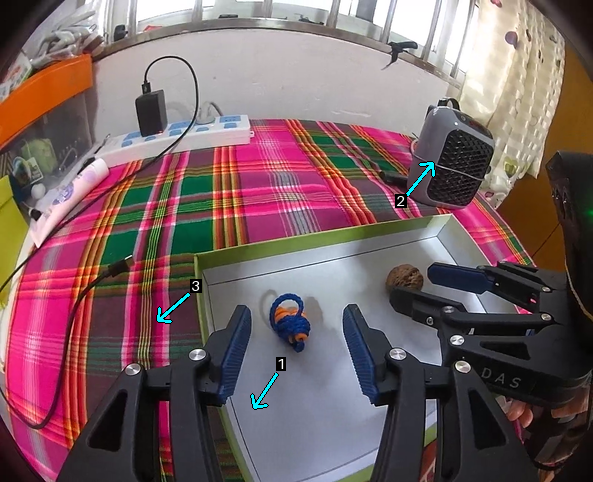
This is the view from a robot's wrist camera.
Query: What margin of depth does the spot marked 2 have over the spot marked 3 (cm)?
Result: 8.1 cm
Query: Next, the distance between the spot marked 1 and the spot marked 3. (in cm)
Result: 8.5 cm
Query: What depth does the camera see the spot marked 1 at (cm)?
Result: 10.7 cm
